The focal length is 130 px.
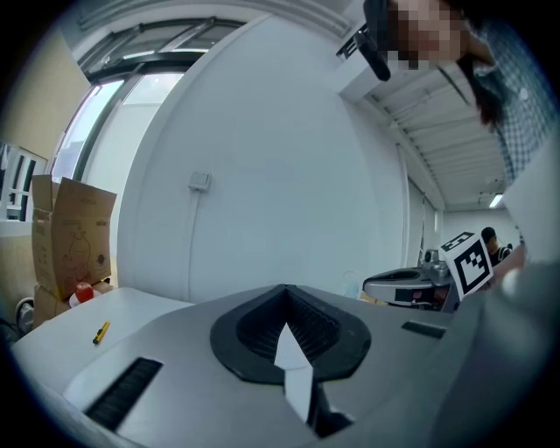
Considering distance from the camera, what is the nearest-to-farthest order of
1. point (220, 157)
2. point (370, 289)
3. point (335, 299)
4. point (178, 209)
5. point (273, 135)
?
point (335, 299), point (370, 289), point (178, 209), point (220, 157), point (273, 135)

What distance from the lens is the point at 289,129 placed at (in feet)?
2.218

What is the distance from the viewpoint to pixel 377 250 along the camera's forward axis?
3.181 ft

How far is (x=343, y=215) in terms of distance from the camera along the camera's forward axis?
80.5cm

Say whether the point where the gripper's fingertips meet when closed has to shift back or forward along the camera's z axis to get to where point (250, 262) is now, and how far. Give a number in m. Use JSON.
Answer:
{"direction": "forward", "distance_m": 0.479}

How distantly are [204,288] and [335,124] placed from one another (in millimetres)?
1315

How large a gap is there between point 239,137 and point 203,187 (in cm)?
30.9

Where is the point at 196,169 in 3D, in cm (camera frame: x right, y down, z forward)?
(-38.8, -23.9, 50.8)

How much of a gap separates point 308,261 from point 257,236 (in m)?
0.311

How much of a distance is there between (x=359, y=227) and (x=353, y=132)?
78.9cm

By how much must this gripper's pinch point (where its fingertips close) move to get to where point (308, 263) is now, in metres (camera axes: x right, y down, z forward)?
(0.133, 0.175, 0.589)

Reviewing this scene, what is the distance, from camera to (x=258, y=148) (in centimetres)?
61.2

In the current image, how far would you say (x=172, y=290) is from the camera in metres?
0.450

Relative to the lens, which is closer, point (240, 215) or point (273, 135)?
point (240, 215)

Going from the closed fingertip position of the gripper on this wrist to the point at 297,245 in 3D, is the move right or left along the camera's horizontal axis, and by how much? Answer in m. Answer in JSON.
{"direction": "right", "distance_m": 0.066}

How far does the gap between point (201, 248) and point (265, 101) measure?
2.903 feet

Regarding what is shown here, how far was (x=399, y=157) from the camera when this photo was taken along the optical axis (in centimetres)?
129.1

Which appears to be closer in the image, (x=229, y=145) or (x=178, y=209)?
(x=178, y=209)

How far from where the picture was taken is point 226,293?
1.767 feet

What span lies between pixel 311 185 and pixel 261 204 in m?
0.311

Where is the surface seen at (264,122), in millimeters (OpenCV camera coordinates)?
(-100, -549, 623)

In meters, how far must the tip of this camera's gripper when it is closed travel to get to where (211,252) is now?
0.532

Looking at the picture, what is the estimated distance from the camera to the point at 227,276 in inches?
21.59

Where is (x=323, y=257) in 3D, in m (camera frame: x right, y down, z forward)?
(0.236, 0.207, 0.738)

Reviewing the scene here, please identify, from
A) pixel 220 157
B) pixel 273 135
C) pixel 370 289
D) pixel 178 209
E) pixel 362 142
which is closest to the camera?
pixel 370 289

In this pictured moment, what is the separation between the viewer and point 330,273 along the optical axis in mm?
755

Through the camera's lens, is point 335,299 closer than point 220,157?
Yes
